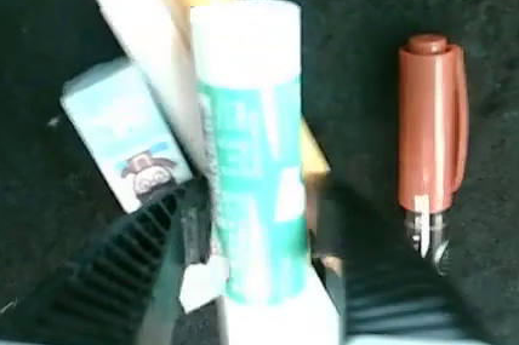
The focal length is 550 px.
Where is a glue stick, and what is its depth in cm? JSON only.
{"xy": [246, 49], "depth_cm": 10.7}
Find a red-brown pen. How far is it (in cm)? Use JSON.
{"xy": [432, 75], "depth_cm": 12.4}
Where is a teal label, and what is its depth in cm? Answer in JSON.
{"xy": [249, 124], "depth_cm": 11.0}
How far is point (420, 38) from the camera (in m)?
0.13
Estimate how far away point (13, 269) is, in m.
0.15
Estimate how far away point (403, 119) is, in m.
0.13
